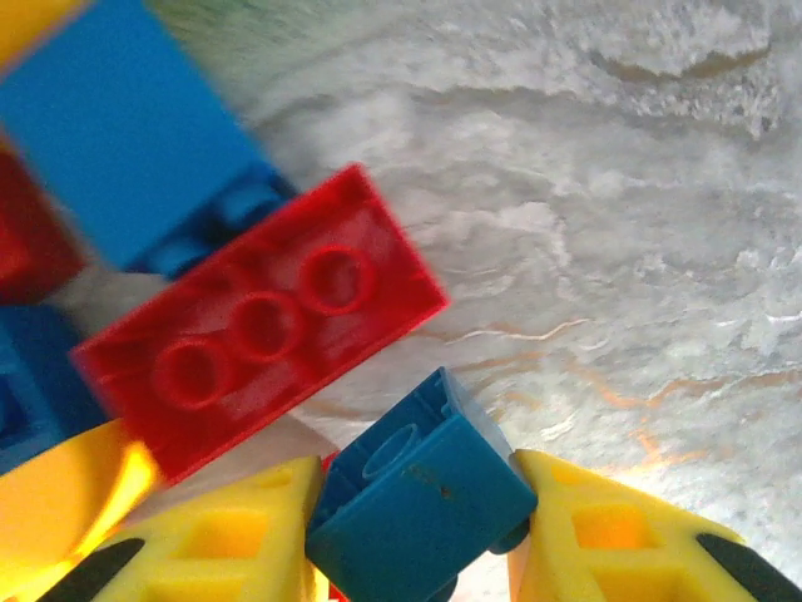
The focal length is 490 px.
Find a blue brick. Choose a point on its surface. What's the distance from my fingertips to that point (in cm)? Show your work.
Where the fingertips would meet: pixel (414, 486), depth: about 9.3 cm
Blue brick: pixel (427, 492), depth: about 7.3 cm
Ahead = object depth - fingertip depth = 7.3 - 9.3 = -2.0 cm
Right of the fingertips: about 0.2 cm
Down from the fingertips: about -0.7 cm
Distance = sqrt(ahead^2 + right^2 + down^2) = sqrt((-2.0)^2 + 0.2^2 + (-0.7)^2) = 2.1 cm
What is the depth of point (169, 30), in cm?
11.2
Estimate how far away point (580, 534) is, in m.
0.067
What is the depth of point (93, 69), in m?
0.081
